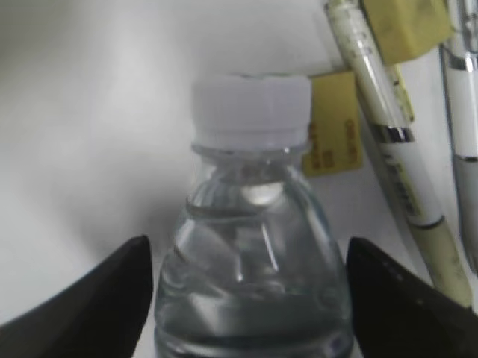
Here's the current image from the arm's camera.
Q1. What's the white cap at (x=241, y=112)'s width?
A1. about 0.023 meters

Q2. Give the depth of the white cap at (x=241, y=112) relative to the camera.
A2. about 0.117 meters

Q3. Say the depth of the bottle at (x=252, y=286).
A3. about 0.103 meters

